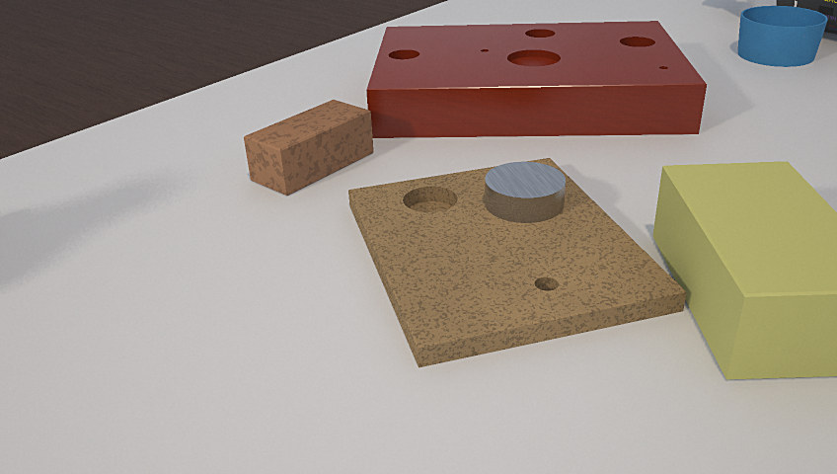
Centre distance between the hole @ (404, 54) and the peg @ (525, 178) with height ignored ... 17.0 cm
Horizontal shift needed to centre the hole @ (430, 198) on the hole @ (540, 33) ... 20.2 cm
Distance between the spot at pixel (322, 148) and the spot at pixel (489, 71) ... 11.6 cm
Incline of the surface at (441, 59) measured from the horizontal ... 0 degrees
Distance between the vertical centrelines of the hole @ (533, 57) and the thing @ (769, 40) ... 19.7 cm
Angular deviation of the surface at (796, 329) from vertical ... 0 degrees
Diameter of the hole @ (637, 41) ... 2.2 cm
